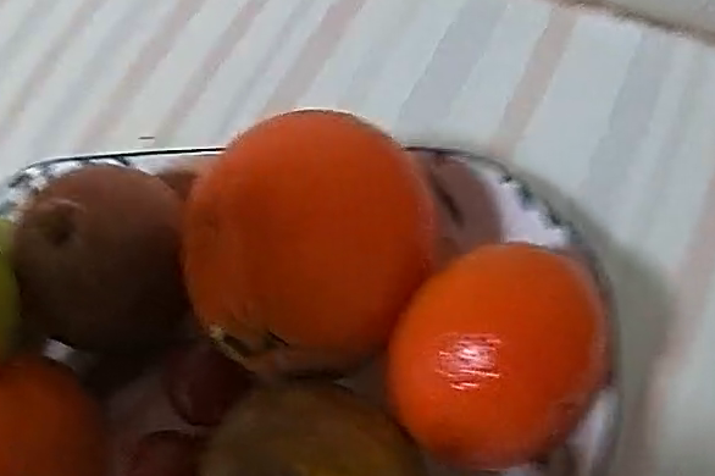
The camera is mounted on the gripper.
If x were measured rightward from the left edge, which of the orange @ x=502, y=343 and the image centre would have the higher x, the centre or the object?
the object
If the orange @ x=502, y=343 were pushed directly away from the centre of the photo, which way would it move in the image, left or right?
right
